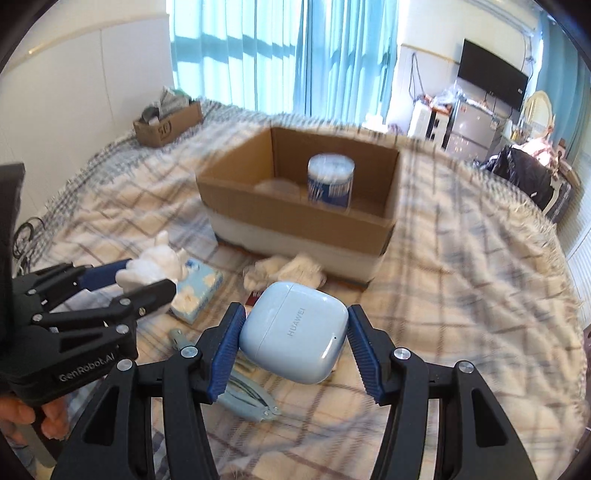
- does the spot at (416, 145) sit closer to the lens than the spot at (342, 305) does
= no
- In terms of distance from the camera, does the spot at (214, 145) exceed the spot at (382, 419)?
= yes
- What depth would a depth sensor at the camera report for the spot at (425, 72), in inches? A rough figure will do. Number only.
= 56
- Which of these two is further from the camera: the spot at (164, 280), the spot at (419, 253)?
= spot at (419, 253)
